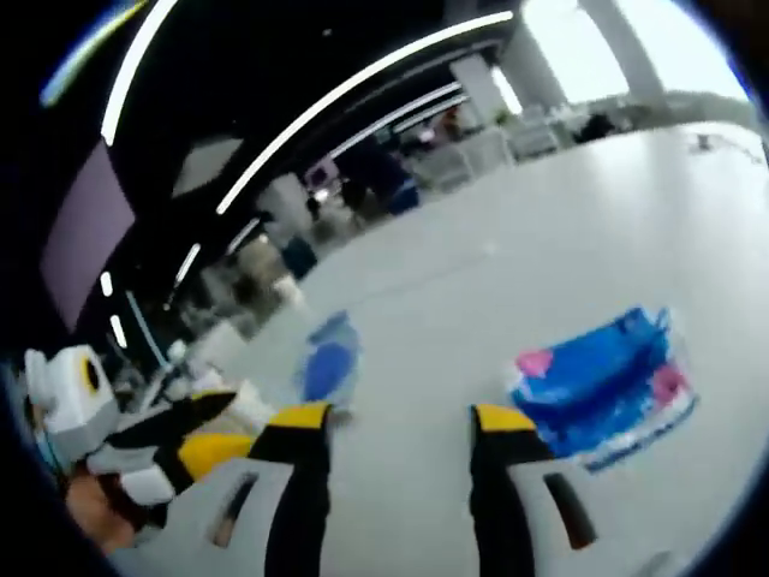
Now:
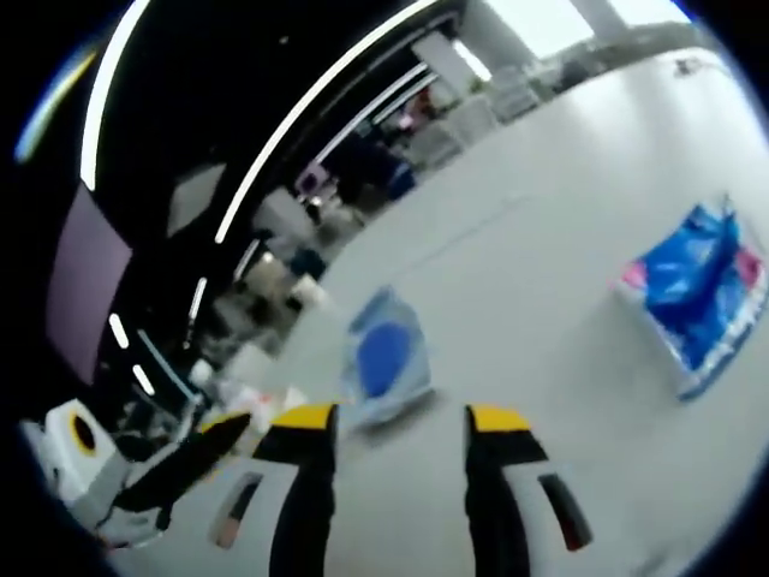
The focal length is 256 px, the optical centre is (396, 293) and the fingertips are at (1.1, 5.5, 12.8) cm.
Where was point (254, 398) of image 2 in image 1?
[217, 380]
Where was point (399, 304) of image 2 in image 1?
[350, 329]
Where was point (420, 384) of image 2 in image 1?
[341, 403]
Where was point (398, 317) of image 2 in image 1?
[345, 341]
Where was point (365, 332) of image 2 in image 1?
[318, 346]
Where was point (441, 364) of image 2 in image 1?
[366, 391]
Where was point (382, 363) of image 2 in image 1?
[324, 377]
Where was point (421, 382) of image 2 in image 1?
[342, 402]
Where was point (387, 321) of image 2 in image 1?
[335, 342]
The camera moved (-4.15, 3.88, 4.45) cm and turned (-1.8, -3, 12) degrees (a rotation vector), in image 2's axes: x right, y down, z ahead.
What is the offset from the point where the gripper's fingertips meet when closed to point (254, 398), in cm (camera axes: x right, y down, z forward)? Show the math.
Same point in image 1: (217, 380)
Lens distortion: too large to triangulate
Depth by eye ≈ 25.9 cm
Right of the camera ≈ -17.5 cm
Down from the camera ≈ 12.9 cm
From the fingertips = (right, down, depth) - fingertips = (-17.5, 12.9, 25.9) - (1.1, 5.5, 12.8) = (-18.6, 7.4, 13.1) cm
Would the fingertips close on that exact spot? no
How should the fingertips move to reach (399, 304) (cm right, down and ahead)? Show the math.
Same point in image 1: (350, 329)
Lens distortion: small
Corrected for the turn = (350, 329) rotated by (1.8, 3, -12) degrees = (371, 328)
Disparity in x = 371 - 399 = -28 px
Pixels from centre = 371 - 396 = -25 px
Depth = (focal length · move right - pixels from centre · move ahead) / disparity = (256 · (-4.15) - (-25) · 4.45) / (-28) = (-1062.4 - (-111.25)) / (-28) = -951.15 / (-28) = 34.0 cm
Right of the camera = (x - centre x) · depth / focal length = (399 - 396) · 34.0 / 256 = 0.4 cm
Down from the camera = (y - centre y) · depth / focal length = (304 - 293) · 34.0 / 256 = 1.5 cm
From the fingertips = (right, down, depth) - fingertips = (0.4, 1.5, 34.0) - (1.1, 5.5, 12.8) = (-0.7, -4.0, 21.2) cm
Would the fingertips close on that exact spot? no
